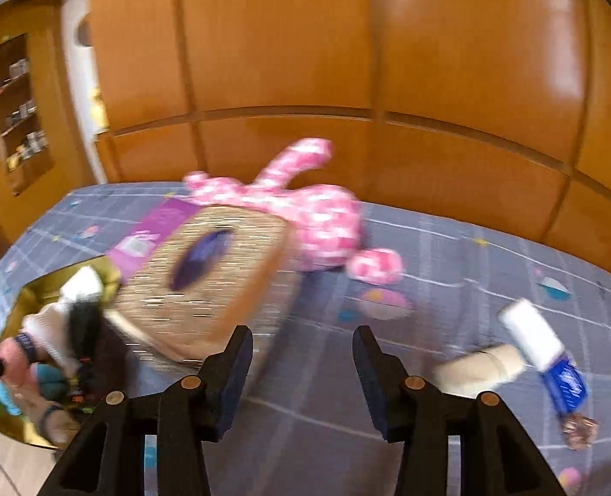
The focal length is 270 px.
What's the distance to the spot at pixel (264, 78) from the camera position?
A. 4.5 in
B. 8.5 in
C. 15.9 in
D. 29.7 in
C. 15.9 in
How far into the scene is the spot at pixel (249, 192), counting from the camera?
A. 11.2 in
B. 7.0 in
A. 11.2 in
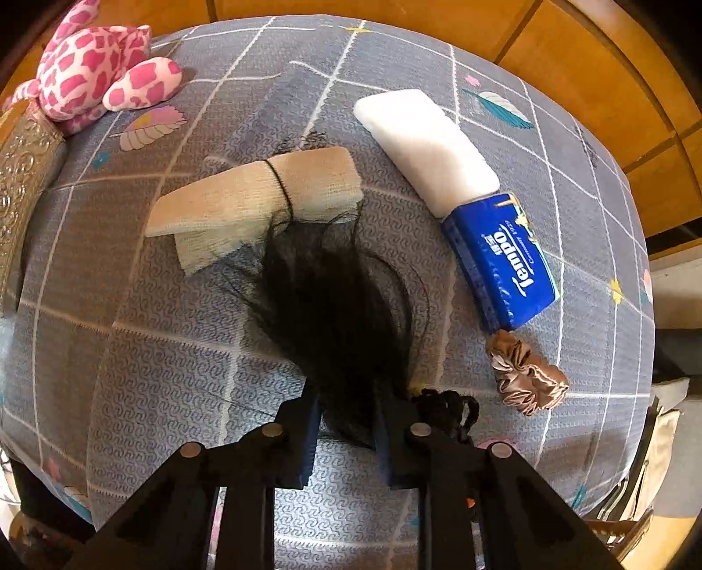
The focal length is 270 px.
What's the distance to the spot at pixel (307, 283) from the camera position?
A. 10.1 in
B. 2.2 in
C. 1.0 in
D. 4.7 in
D. 4.7 in
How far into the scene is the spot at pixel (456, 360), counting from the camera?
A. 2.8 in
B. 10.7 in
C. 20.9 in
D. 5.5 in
D. 5.5 in
